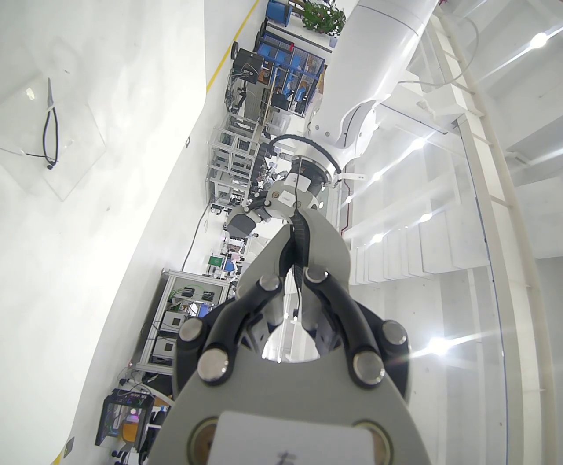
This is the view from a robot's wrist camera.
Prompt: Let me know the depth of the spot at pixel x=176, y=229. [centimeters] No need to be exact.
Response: approx. 308 cm

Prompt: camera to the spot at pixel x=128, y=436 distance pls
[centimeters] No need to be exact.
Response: approx. 209 cm

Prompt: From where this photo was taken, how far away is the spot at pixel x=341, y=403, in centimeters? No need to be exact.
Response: approx. 5 cm

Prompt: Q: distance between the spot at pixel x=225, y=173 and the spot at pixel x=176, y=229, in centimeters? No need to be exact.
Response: approx. 157 cm

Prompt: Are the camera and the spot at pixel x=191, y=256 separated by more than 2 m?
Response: yep

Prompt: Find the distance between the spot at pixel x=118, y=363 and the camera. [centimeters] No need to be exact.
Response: approx. 217 cm

